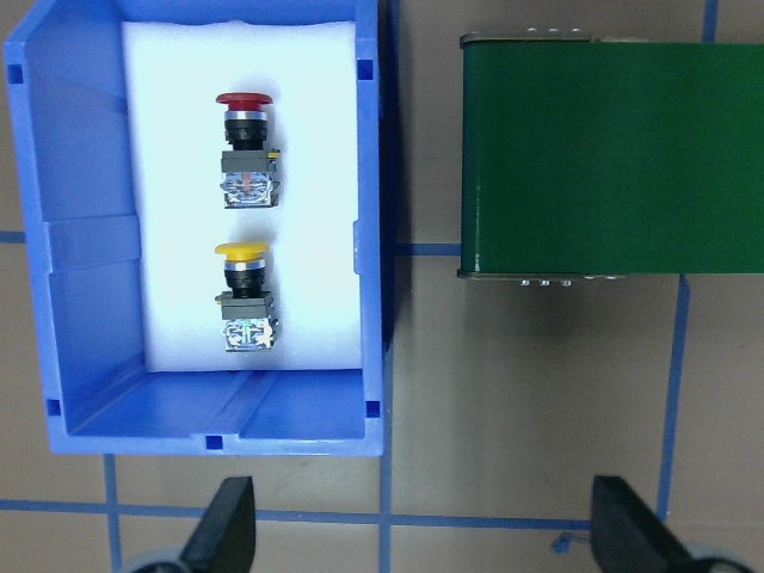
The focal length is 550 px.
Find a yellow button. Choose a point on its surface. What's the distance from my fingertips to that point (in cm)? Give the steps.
Where the fingertips would meet: at (428, 487), depth ≈ 16.0 cm
Yellow button: at (236, 251), depth ≈ 38.5 cm
Ahead = object depth − fingertip depth = 38.5 − 16.0 = 22.5 cm
Right of the fingertips ≈ -11.5 cm
Down from the fingertips ≈ -8.4 cm
Total distance = √(ahead² + right² + down²) = √(22.5² + (-11.5)² + (-8.4)²) = 26.6 cm
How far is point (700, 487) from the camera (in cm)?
47.4
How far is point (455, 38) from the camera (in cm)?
41.8
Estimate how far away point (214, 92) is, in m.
0.40
